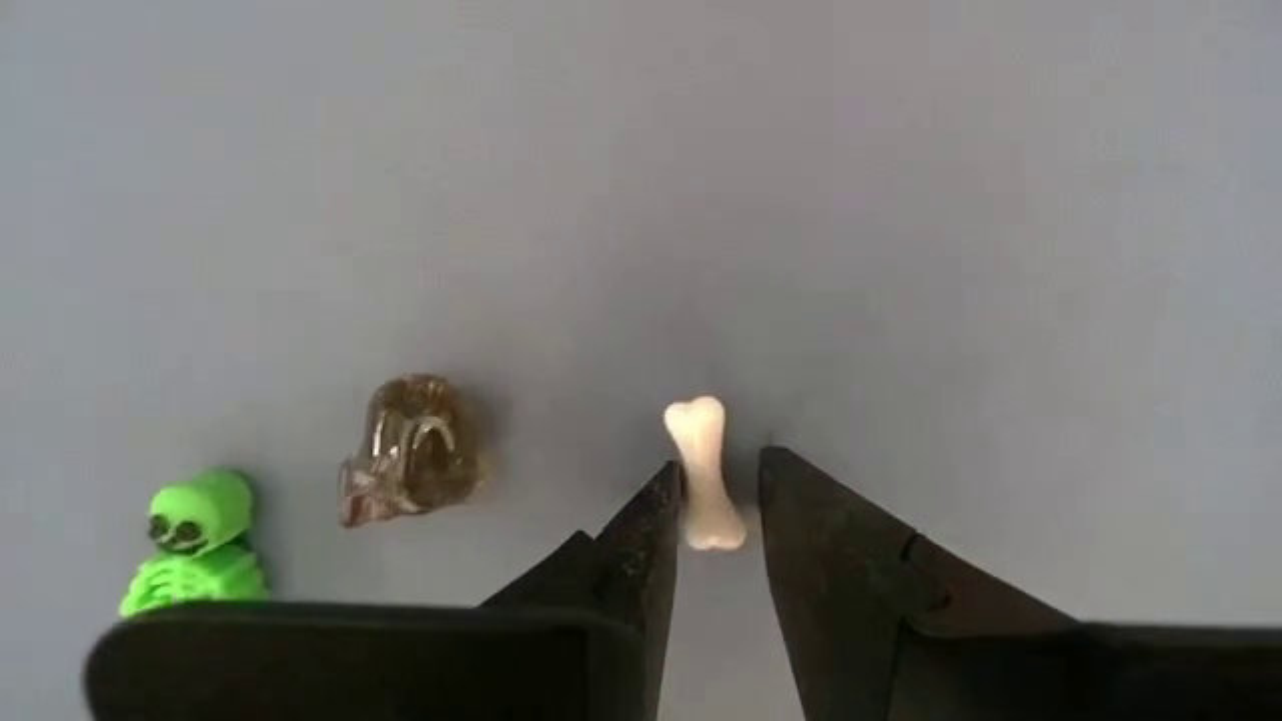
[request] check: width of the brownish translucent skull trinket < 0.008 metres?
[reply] No.
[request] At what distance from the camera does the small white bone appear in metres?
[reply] Approximately 0.105 metres.
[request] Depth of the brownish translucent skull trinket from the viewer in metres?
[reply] Approximately 0.097 metres.
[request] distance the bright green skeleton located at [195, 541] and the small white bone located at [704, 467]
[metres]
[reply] Approximately 0.080 metres.
